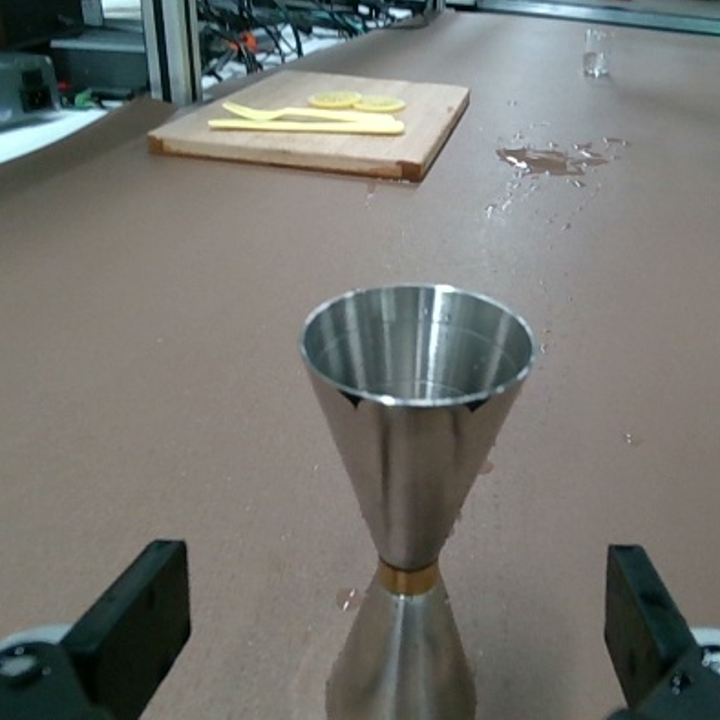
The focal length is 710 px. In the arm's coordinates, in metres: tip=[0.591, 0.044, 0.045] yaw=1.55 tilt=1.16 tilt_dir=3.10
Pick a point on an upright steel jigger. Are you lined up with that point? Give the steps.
Upright steel jigger: pixel (413, 483)
Going straight down, the gripper lands at: (400, 576)
Error right in the picture ≈ 0.003 m
Error up in the picture ≈ -0.013 m (measured in the arm's xy plane; from this camera angle, the point appears above the landing spot)
Picture right, in the arm's axes = (cos(yaw), sin(yaw)) = (cos(1.55), sin(1.55)) = (0.021, 1.000)
Picture up, in the arm's axes = (-sin(yaw), cos(yaw)) = (-1.000, 0.021)
Move = error right × picture right + error up × picture up = 0.003 × (0.021, 1.000) + (-0.013) × (-1.000, 0.021) = (0.013, 0.003) m
Goal = tip + move = (0.591, 0.044) + (0.013, 0.003) = (0.604, 0.047) m
Length of the move = √(0.013² + 0.003²) = 0.013 m
Lined up (within 0.02 m)? 0.013 < 0.02, so yes
